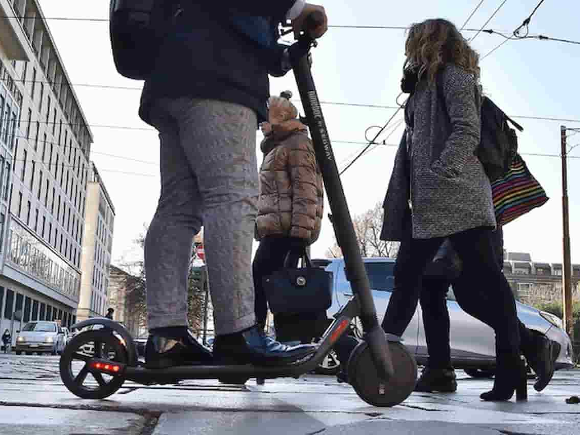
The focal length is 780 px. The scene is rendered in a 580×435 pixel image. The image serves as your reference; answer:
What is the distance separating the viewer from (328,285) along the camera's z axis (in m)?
3.64

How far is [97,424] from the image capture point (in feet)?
5.92

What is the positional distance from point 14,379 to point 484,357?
5.52 m

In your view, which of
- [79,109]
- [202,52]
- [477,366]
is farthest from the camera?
[79,109]

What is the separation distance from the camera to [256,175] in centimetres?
266

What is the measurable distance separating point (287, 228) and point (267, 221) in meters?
0.13

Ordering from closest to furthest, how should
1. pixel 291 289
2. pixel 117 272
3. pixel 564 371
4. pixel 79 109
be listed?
pixel 291 289, pixel 564 371, pixel 117 272, pixel 79 109

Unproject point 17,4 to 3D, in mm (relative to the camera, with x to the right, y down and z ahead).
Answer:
(-17191, -13395, 49015)

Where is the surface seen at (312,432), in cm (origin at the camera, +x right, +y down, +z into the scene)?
(5, 50, 181)

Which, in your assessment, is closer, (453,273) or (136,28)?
(136,28)

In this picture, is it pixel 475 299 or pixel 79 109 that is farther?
pixel 79 109

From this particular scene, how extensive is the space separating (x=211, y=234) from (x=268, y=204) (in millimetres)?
2159

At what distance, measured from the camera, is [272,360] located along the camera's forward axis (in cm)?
244

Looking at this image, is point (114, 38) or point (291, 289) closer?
point (114, 38)

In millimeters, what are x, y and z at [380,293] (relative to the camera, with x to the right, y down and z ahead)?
(966, 815, 8299)

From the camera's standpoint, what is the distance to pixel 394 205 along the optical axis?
389 centimetres

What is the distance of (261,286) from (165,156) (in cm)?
203

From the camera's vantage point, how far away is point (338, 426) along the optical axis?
6.17 feet

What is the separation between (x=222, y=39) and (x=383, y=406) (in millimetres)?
1299

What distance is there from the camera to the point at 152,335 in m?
2.57

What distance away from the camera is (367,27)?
18.8 m

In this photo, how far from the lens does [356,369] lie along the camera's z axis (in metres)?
2.52

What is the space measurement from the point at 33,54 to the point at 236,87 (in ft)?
176
